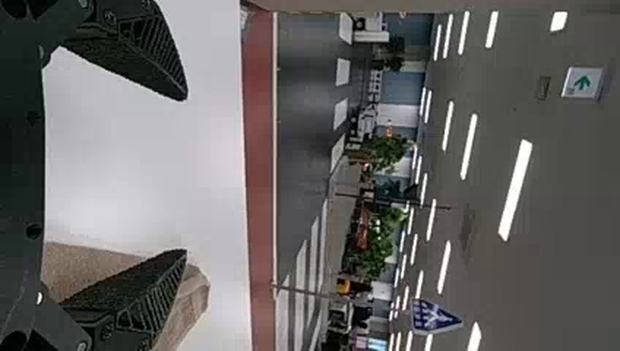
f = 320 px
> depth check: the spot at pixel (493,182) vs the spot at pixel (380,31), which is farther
spot at pixel (380,31)
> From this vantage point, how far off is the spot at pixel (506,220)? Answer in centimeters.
393
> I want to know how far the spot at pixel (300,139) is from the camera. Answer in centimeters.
430
